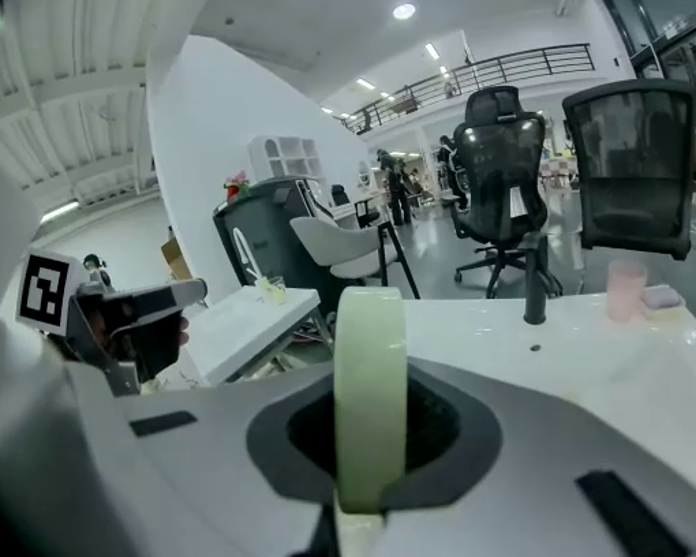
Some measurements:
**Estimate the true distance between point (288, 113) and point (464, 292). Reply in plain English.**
3.45 metres

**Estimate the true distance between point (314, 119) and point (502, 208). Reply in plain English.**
3.57 metres

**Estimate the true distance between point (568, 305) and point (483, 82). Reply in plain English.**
6.46 metres

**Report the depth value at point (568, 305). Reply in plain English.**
About 0.28 metres from the camera.

